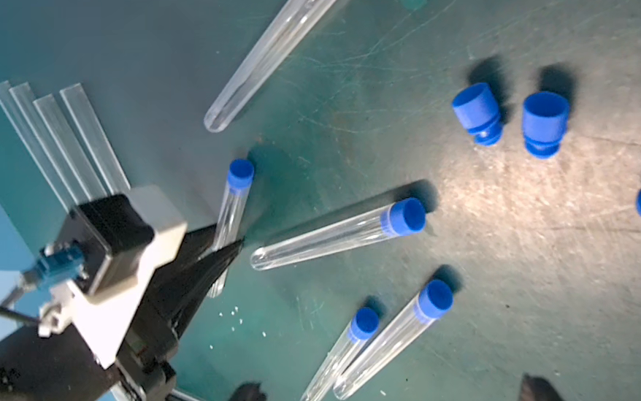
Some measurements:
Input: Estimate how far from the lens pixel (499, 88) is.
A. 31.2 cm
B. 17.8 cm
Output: B
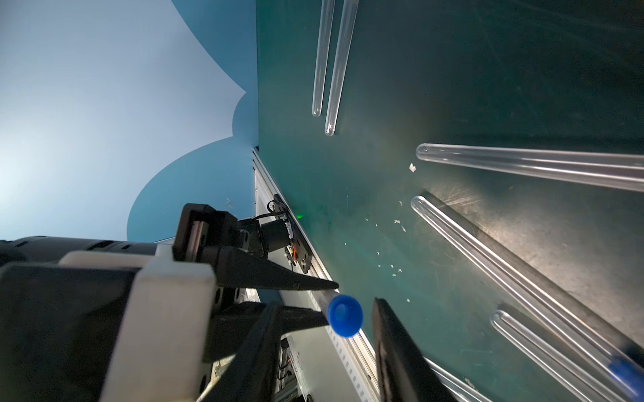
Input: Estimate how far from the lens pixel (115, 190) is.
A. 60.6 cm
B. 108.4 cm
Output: A
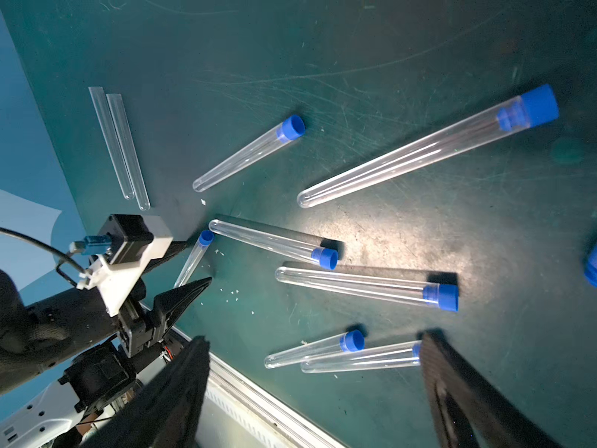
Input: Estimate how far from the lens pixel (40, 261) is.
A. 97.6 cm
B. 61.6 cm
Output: B
